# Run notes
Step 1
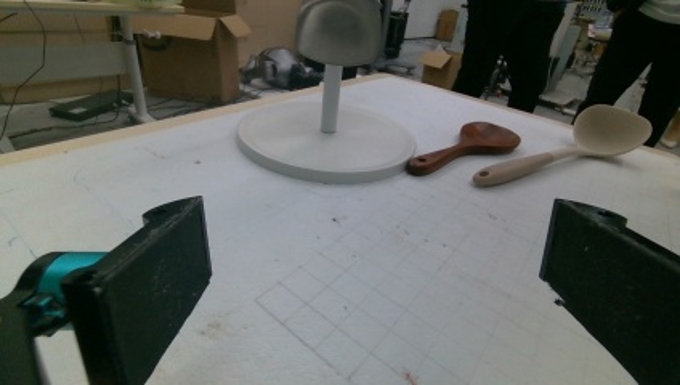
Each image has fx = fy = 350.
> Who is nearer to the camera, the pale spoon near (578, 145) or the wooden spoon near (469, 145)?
I'd say the wooden spoon.
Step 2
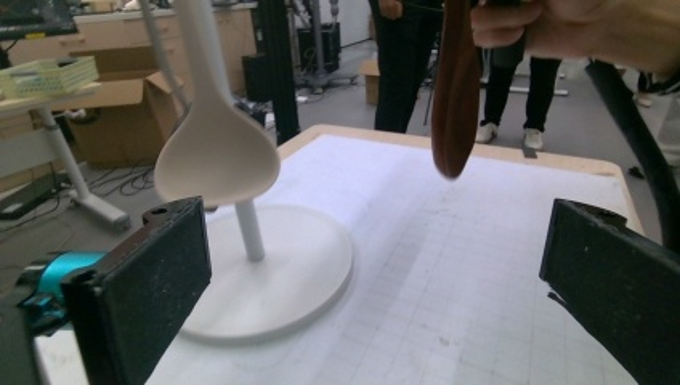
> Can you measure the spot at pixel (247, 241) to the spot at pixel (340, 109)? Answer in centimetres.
Somewhere around 268.0 cm.
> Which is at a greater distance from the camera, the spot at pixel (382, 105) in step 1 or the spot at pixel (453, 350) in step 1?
Probably the spot at pixel (382, 105) in step 1.
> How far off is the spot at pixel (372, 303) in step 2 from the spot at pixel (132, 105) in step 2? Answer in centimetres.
207.0 cm or so.
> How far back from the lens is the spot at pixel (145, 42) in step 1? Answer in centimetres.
206.4 cm or so.
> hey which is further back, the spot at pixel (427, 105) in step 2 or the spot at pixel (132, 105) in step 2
The spot at pixel (427, 105) in step 2 is further.
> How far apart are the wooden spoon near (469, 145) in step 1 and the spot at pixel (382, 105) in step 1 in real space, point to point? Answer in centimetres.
About 18.9 cm.
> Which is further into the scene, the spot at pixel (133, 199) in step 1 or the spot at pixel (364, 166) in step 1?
The spot at pixel (364, 166) in step 1 is deeper.
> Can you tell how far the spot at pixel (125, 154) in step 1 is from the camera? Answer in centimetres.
I'd estimate 33.7 cm.
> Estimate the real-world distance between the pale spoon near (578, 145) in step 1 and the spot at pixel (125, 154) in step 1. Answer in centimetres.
It comes to 56.3 cm.
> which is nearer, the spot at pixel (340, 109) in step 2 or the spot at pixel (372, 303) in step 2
The spot at pixel (372, 303) in step 2 is closest.
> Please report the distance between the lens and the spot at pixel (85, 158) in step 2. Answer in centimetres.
That's 208.2 cm.
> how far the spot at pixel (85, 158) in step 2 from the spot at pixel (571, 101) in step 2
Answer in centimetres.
I'd say 361.6 cm.
